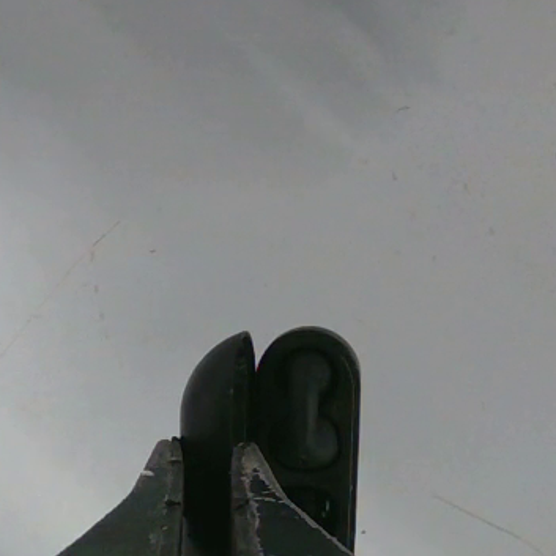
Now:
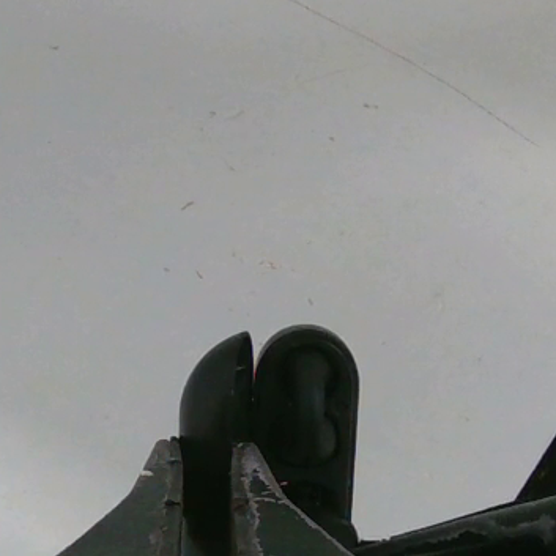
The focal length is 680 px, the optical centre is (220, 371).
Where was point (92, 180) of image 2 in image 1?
[321, 60]
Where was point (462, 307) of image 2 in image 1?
out of view
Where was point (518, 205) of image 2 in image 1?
out of view
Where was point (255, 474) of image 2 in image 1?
on the gripper
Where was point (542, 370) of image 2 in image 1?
out of view
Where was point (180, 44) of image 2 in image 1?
out of view
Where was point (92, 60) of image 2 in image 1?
out of view
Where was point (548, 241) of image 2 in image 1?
out of view
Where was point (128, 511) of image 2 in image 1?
on the gripper
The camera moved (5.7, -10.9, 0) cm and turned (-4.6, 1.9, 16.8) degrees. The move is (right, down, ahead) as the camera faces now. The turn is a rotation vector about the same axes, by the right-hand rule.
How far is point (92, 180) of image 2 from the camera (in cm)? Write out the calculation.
In image 1: (321, 60)
Lens distortion: small
Without the rotation = (321, 60) rotated by (4.6, -1.9, -16.8) degrees = (196, -21)
Shift in y = -21 − 180 = -201 px
Pixels from centre = -21 − 371 = -392 px
Depth = (focal length × move down − pixels from centre × move ahead) / shift = (680 × (-10.9) − (-392) × 0) / (-201) = (-7412 − 0) / (-201) = -7412 / (-201) = 36.9 cm
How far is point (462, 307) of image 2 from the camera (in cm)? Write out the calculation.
In image 1: out of view, so can't triangulate
Estimated depth ≈ 37.3 cm
